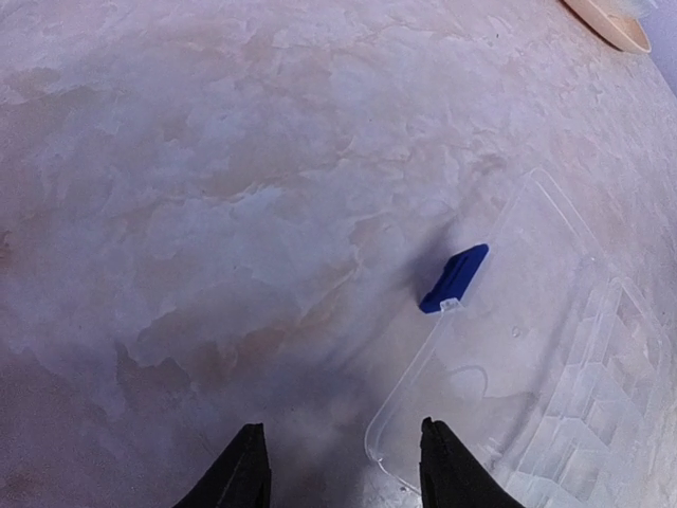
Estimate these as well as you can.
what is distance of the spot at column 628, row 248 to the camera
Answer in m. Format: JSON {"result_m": 0.178}
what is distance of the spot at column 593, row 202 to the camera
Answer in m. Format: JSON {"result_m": 0.176}
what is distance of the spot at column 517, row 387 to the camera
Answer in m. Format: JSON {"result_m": 0.127}
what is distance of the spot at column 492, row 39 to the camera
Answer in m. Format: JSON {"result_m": 0.191}
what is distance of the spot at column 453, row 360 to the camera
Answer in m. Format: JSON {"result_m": 0.122}
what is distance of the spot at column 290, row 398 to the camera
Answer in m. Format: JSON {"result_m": 0.103}
